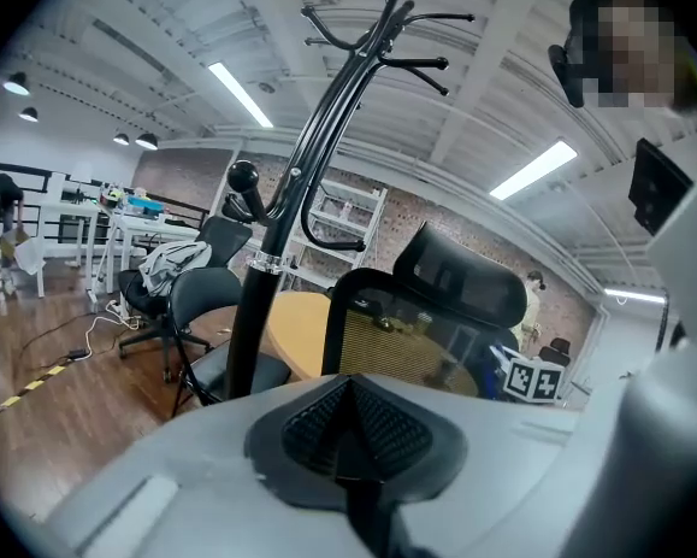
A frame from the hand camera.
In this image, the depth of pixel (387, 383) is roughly 9 cm.
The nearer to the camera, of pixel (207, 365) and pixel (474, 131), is pixel (207, 365).
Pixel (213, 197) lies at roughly 306 cm from the camera.
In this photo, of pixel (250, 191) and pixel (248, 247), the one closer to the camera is pixel (250, 191).
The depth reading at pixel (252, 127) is 243 cm.
